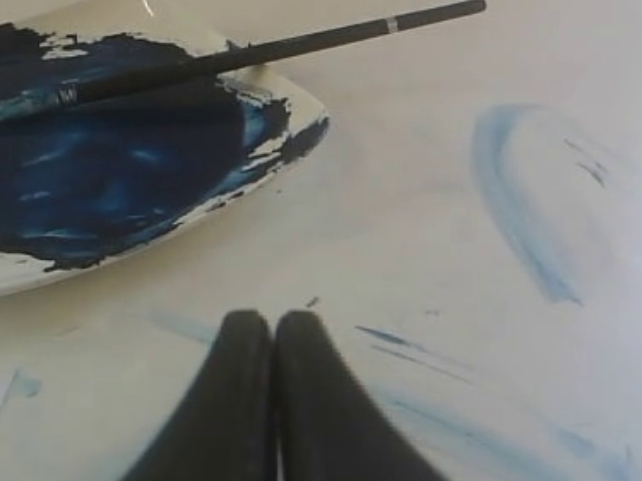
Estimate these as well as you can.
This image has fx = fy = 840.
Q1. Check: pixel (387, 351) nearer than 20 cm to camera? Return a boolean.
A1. False

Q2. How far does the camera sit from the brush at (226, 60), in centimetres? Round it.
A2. Approximately 47 cm.

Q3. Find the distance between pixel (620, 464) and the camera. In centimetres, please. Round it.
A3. Around 30 cm.

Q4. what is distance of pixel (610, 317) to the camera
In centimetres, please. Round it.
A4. Pixel (610, 317) sits about 36 cm away.

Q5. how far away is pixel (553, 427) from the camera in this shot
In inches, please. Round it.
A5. Close to 12 in.

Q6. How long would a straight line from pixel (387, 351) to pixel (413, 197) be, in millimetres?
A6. approx 100 mm

